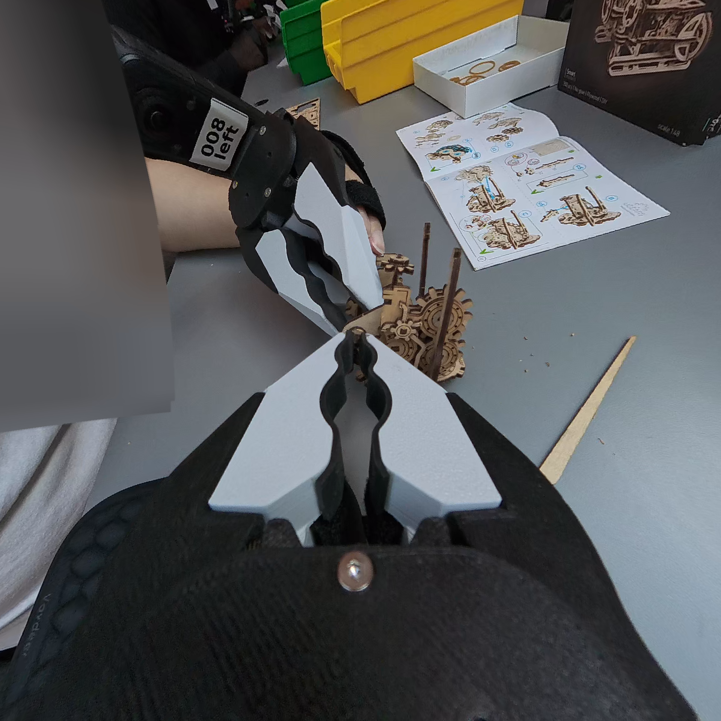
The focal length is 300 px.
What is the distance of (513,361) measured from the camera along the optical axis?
7.44 inches

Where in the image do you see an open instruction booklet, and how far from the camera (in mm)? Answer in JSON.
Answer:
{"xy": [527, 183], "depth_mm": 280}

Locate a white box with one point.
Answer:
[487,74]

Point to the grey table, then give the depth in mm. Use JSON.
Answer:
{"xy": [585, 370], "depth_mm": 175}

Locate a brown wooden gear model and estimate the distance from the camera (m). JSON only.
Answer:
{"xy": [425, 331], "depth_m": 0.147}

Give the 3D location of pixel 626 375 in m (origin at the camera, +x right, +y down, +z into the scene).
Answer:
(0.148, 0.008, 0.168)

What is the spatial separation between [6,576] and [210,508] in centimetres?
23.2

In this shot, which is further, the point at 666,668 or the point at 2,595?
the point at 2,595

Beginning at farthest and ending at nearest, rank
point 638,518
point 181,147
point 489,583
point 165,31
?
point 165,31, point 181,147, point 638,518, point 489,583

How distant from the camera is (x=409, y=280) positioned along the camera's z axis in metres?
0.250

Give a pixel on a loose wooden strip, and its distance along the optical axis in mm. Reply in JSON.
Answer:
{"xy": [585, 413], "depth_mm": 160}

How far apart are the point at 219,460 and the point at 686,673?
17.7 cm

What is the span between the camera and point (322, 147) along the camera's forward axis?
17.0 centimetres

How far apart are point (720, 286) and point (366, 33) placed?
0.531 meters

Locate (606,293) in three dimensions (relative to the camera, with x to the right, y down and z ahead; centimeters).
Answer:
(16.2, -4.4, 19.9)

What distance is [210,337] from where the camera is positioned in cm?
27.4

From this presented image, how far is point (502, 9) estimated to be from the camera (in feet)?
1.462

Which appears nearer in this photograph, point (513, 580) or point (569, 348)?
point (513, 580)

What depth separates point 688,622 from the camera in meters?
0.114

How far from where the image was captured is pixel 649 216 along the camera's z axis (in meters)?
0.225

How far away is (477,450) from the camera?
0.250 feet

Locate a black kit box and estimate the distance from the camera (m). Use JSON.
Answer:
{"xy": [643, 66], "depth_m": 0.265}

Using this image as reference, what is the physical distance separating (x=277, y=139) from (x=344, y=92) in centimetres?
53.2
